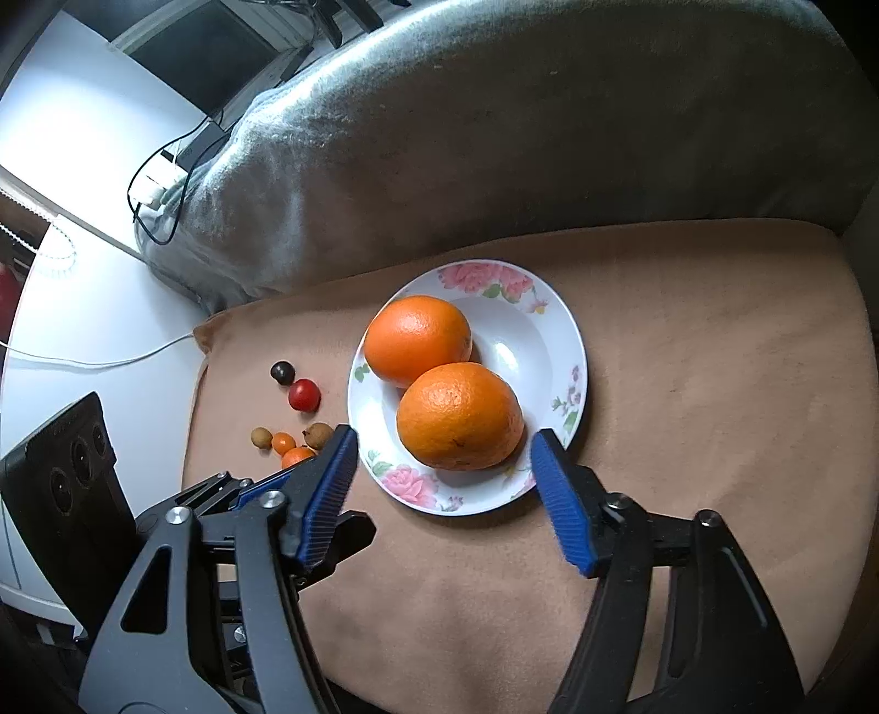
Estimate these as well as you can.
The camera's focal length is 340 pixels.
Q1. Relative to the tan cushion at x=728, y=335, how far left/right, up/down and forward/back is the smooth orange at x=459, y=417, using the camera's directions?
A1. 0.177 meters to the left, 0.042 meters down, 0.005 meters forward.

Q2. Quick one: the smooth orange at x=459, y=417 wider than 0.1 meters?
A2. Nope.

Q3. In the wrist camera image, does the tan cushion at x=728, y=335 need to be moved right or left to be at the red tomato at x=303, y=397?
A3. Left.

